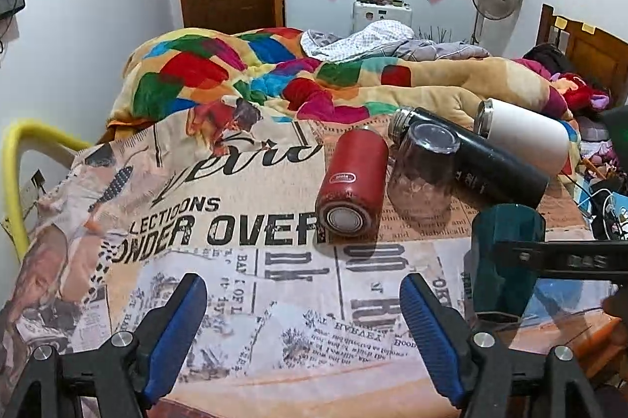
**What would the coordinates of the red bottle be in the camera's reference frame (x right, y down, z forward), in centimeters?**
(4.0, -0.3, 25.3)

**how far is the teal cup from the camera along each axis (x right, y down, z forward)? give three numbers in centimeters.**
(14.2, 6.5, 17.8)

